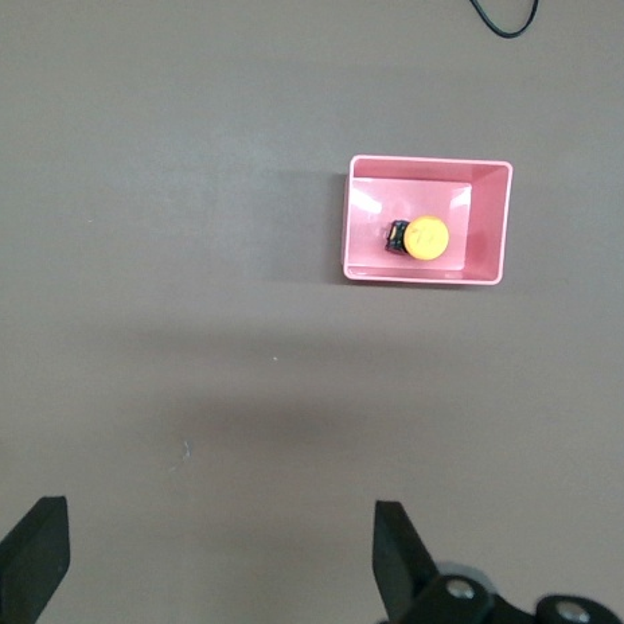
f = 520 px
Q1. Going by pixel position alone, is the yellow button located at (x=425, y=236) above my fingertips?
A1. yes

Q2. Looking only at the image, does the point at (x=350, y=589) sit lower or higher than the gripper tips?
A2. lower

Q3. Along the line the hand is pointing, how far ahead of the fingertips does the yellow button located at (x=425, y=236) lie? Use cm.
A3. 29.7 centimeters

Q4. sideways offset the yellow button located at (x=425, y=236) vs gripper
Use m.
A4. 0.156 meters right

